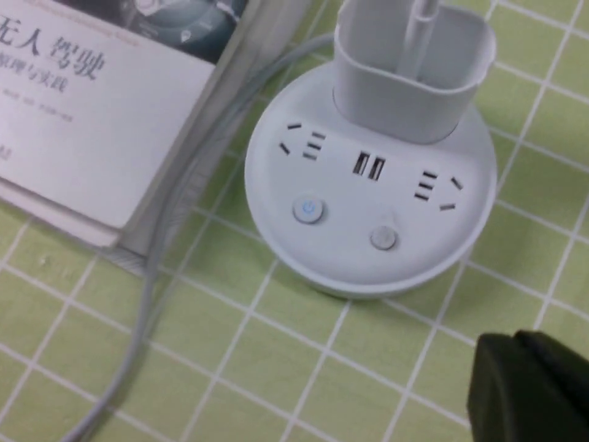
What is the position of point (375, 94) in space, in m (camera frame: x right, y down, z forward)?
(0.038, -0.060, 0.262)

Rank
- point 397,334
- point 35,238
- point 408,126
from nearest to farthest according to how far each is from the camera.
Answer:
point 408,126
point 397,334
point 35,238

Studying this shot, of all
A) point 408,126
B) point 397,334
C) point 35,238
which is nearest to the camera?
point 408,126

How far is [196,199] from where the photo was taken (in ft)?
1.067

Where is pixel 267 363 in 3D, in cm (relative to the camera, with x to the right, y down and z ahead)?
(-1.5, 7.8, 30.3)

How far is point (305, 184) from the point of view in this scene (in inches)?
11.56

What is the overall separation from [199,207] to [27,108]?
0.104 meters

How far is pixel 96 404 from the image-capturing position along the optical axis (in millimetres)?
301

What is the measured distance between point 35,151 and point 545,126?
28.5cm

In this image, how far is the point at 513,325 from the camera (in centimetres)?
30.0

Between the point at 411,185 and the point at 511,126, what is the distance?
0.085 m

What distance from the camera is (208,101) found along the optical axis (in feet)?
1.088

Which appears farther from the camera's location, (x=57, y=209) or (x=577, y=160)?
(x=577, y=160)

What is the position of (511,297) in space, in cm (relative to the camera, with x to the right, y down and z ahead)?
(12.0, 4.2, 30.4)

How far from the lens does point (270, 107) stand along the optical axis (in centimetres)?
31.1

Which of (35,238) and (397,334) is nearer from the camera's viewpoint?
(397,334)

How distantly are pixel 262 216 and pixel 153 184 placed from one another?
5.9 centimetres

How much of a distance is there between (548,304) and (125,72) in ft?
0.862

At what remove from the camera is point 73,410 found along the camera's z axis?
0.303 m

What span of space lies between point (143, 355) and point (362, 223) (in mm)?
140

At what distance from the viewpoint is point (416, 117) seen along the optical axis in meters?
0.269

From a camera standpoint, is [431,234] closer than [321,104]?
Yes

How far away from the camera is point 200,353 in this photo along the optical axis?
1.004 feet
